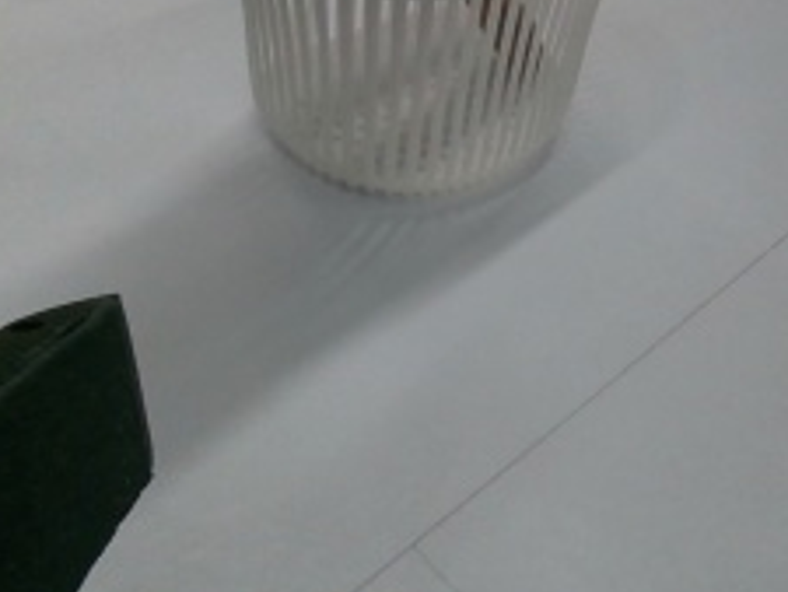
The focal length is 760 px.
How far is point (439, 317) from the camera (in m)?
0.25
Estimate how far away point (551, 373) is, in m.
0.25
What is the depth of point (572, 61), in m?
0.27
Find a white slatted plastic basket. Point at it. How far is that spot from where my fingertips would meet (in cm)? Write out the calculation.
Where the fingertips would meet: pixel (506, 359), depth ≈ 10.8 cm
White slatted plastic basket: pixel (415, 64), depth ≈ 22.2 cm
Forward = object depth − fingertip depth = 22.2 − 10.8 = 11.4 cm
Right of the fingertips ≈ -2.2 cm
Down from the fingertips ≈ -9.2 cm
Distance = √(forward² + right² + down²) = √(11.4² + (-2.2)² + (-9.2)²) = 14.8 cm
